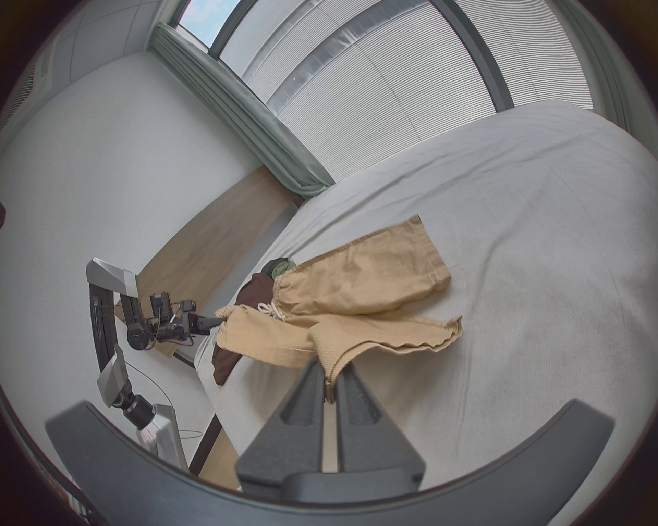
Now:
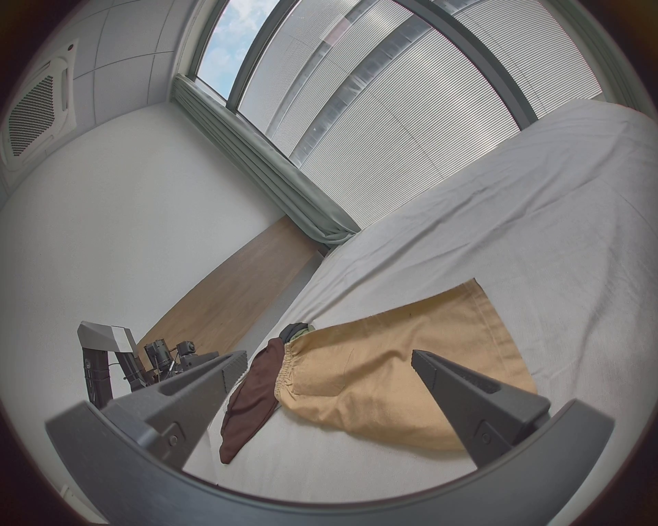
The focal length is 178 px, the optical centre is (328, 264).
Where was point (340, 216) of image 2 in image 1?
[316, 169]
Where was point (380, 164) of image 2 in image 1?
[359, 123]
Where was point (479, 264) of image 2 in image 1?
[426, 206]
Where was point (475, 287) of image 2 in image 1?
[418, 220]
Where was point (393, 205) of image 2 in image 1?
[368, 162]
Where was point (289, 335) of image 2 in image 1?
[270, 269]
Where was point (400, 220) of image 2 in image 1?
[372, 175]
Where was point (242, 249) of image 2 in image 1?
[221, 197]
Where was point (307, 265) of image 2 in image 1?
[283, 214]
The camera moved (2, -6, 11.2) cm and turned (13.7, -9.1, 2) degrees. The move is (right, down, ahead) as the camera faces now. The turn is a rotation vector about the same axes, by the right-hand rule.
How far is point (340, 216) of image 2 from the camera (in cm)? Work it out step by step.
Match in image 1: (316, 169)
Lens distortion: too large to triangulate
Depth by eye ≈ 130.0 cm
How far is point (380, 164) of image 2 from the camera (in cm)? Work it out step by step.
Match in image 1: (359, 123)
Lens distortion: too large to triangulate
Depth by eye ≈ 100.3 cm
